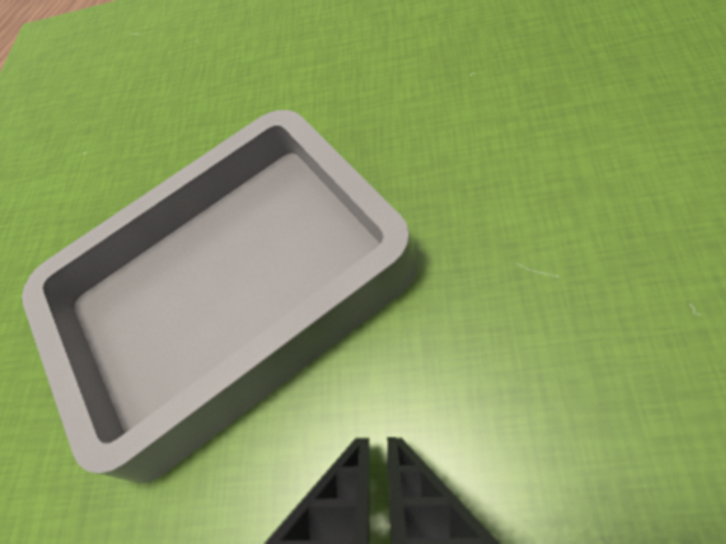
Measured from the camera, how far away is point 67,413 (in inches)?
5.28

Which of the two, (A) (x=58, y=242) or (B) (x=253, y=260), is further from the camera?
(A) (x=58, y=242)

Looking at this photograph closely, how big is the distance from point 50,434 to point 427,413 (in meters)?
0.107

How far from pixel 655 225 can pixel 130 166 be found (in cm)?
17.8

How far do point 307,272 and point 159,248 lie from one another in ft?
0.176

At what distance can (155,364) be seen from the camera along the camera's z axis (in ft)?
0.495

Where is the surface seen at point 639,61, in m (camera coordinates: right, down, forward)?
(0.088, -0.068, 0.167)

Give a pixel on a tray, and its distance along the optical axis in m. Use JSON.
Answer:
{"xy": [210, 295], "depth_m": 0.158}

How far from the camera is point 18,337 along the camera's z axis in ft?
0.564

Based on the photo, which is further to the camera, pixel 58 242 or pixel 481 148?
pixel 58 242

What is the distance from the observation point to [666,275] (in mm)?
131

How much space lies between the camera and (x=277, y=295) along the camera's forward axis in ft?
0.500

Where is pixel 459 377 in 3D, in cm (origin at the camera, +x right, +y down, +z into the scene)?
(2.4, 2.6, 13.1)

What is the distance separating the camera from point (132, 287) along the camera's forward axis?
16.7 cm

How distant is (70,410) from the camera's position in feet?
0.441

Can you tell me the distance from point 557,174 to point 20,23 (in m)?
0.283

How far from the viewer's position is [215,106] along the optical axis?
8.11 inches
